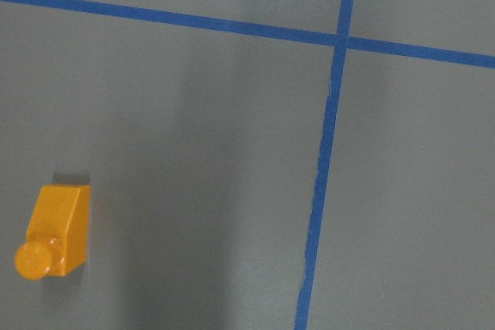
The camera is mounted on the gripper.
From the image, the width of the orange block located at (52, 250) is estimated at 45 millimetres.
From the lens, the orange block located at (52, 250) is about 285 millimetres away.
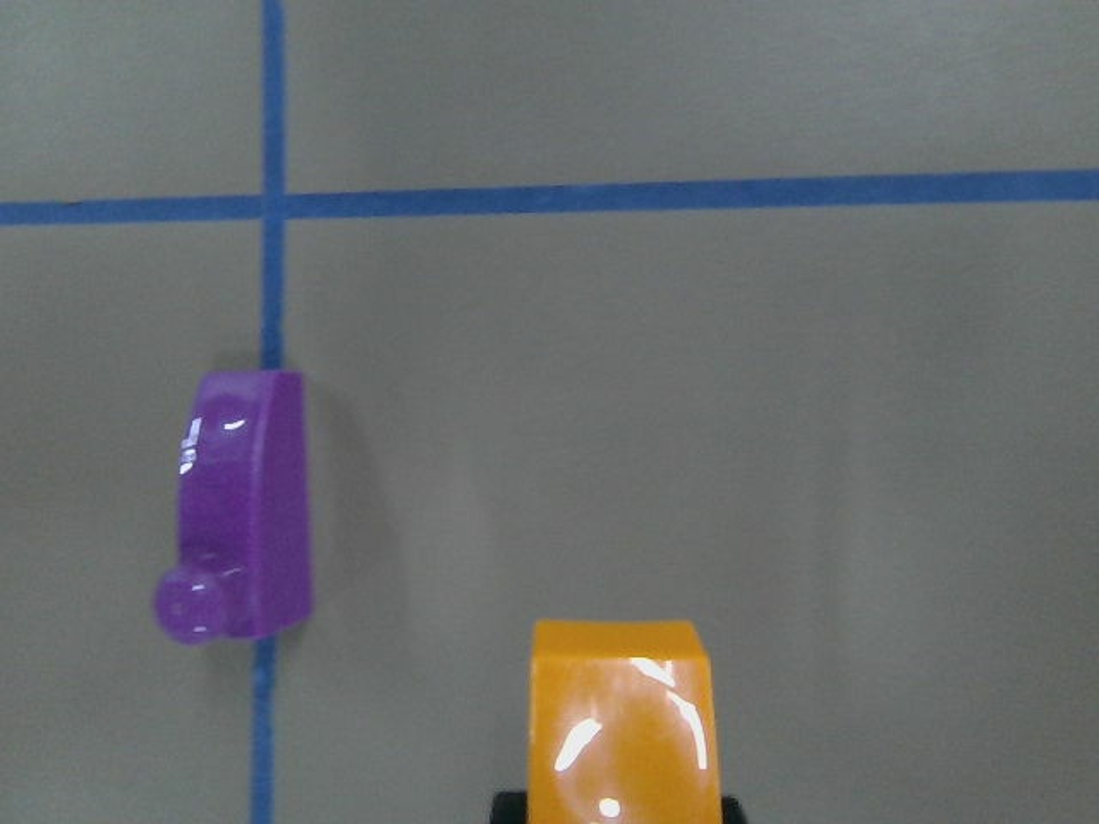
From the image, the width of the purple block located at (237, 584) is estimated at 45 millimetres.
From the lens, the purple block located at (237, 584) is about 274 millimetres away.
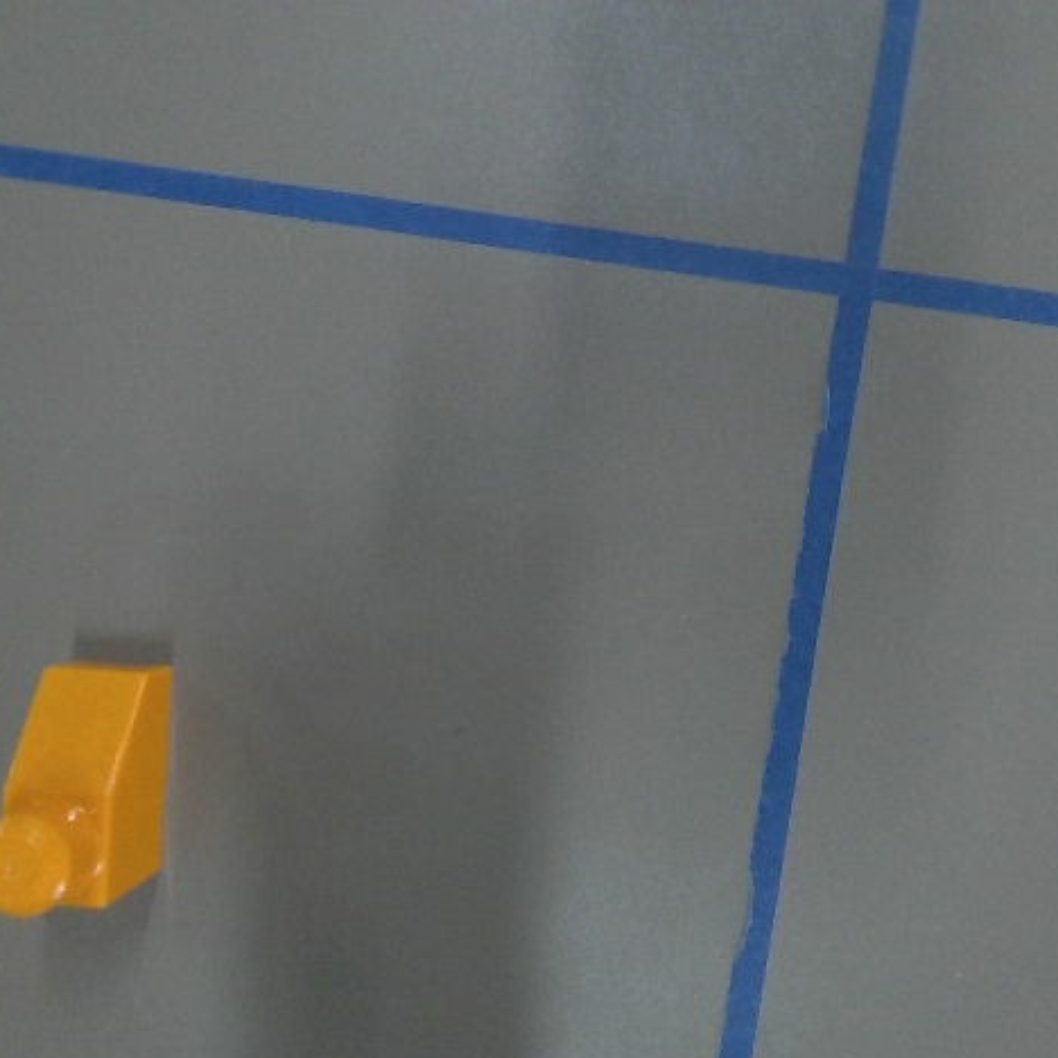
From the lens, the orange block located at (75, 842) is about 279 millimetres away.
